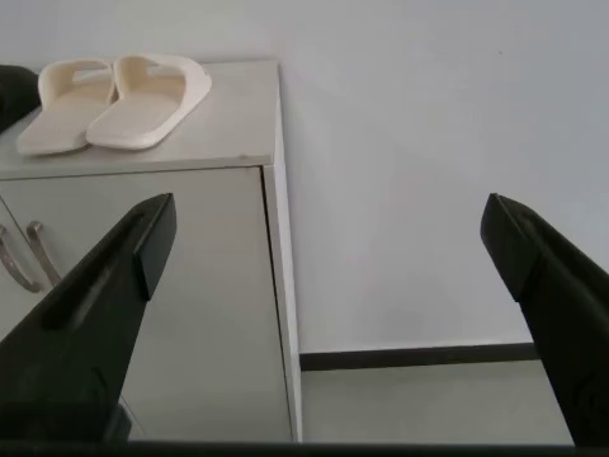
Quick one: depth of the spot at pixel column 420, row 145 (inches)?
29.0 inches

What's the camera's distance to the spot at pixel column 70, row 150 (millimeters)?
408 millimeters

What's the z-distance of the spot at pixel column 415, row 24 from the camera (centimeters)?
61.0 centimeters

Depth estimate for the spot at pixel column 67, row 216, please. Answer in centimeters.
41.8 centimeters

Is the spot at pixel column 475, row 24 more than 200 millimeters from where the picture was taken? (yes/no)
Yes

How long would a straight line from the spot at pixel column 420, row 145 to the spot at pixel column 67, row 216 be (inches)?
22.3 inches

